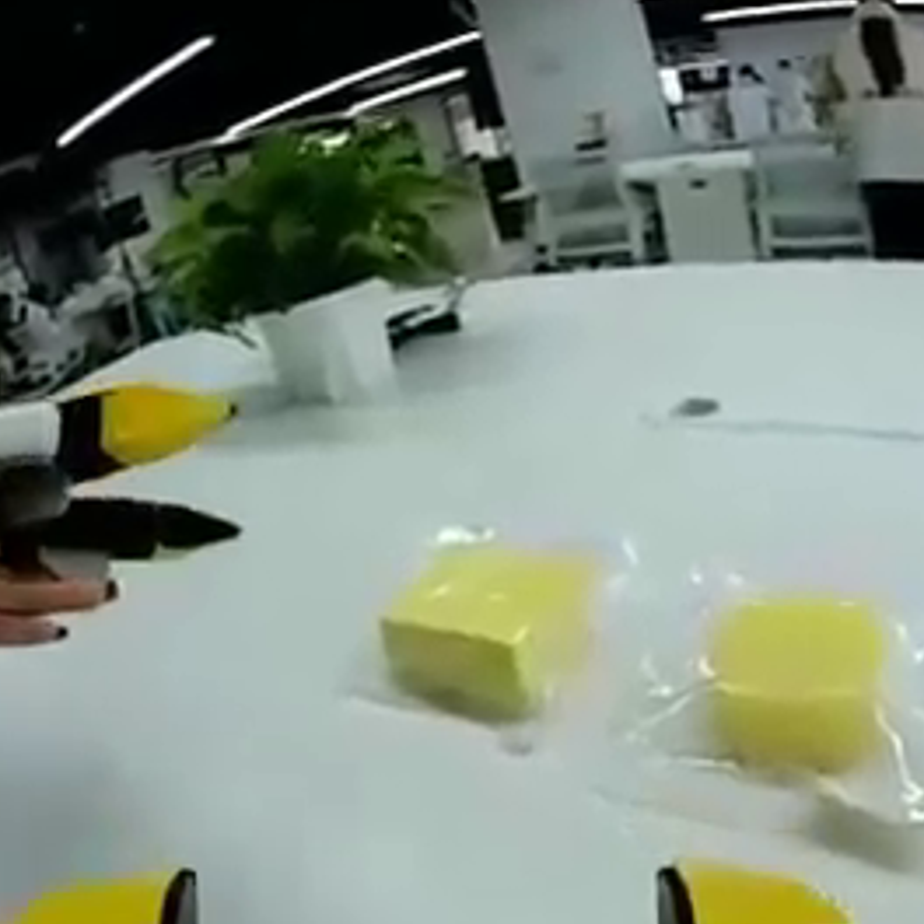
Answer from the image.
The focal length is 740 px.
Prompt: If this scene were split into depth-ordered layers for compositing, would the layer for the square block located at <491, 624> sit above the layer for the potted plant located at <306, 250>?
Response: Yes.

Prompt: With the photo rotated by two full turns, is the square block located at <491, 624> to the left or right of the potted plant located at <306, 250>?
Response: Right.

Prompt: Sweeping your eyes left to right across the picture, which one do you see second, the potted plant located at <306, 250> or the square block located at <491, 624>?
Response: The square block.

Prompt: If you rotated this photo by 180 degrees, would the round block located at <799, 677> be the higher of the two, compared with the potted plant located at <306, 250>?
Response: Yes.

